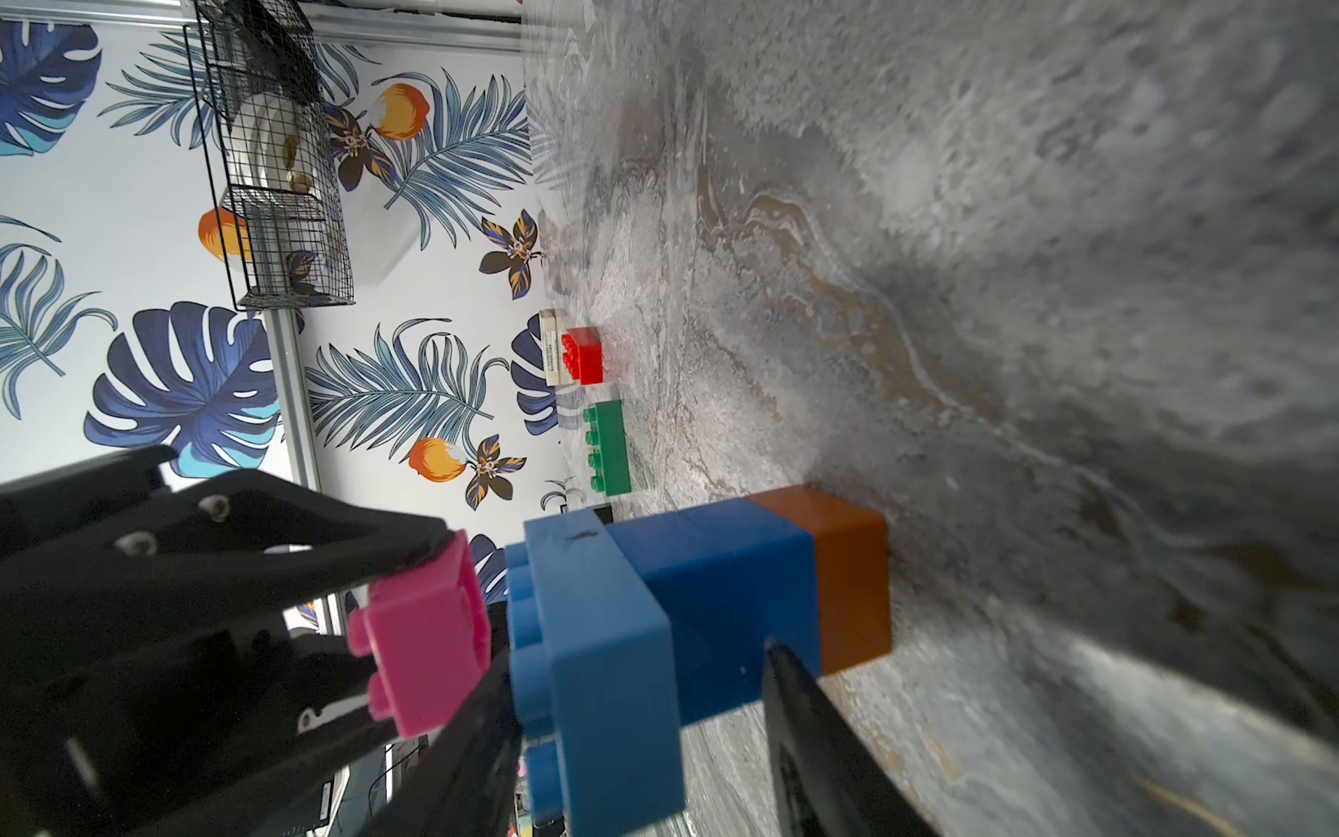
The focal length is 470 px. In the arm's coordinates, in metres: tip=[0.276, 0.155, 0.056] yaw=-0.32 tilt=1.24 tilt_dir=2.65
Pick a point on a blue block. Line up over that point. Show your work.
Blue block: pixel (593, 672)
Where the gripper would land: (872, 612)
Error right in the picture ≈ 0.020 m (measured in the arm's xy plane; from this camera angle, the point appears left of the landing spot)
Error up in the picture ≈ 0.023 m (measured in the arm's xy plane; from this camera angle, the point appears below the landing spot)
Picture right, in the arm's axes = (cos(yaw), sin(yaw)) = (cos(-0.32), sin(-0.32)) = (0.949, -0.315)
Picture up, in the arm's axes = (-sin(yaw), cos(yaw)) = (0.315, 0.949)
Move = error right · picture right + error up · picture up = 0.020 · (0.949, -0.315) + 0.023 · (0.315, 0.949) = (0.026, 0.016) m
Goal = tip + move = (0.276, 0.155) + (0.026, 0.016) = (0.302, 0.171) m
Length of the move = √(0.026² + 0.016²) = 0.031 m
Already lined up (within 0.02 m)? 0.031 ≥ 0.02, so no
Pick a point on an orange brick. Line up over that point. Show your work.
Orange brick: pixel (848, 530)
Where the gripper would land: (872, 612)
Error right in the picture ≈ 0.003 m
Error up in the picture ≈ 0.024 m
Picture right, in the arm's axes = (cos(yaw), sin(yaw)) = (cos(-0.32), sin(-0.32)) = (0.949, -0.315)
Picture up, in the arm's axes = (-sin(yaw), cos(yaw)) = (0.315, 0.949)
Move = error right · picture right + error up · picture up = 0.003 · (0.949, -0.315) + 0.024 · (0.315, 0.949) = (0.010, 0.022) m
Goal = tip + move = (0.276, 0.155) + (0.010, 0.022) = (0.286, 0.177) m
Length of the move = √(0.010² + 0.022²) = 0.024 m
Already lined up (within 0.02 m)? 0.024 ≥ 0.02, so no
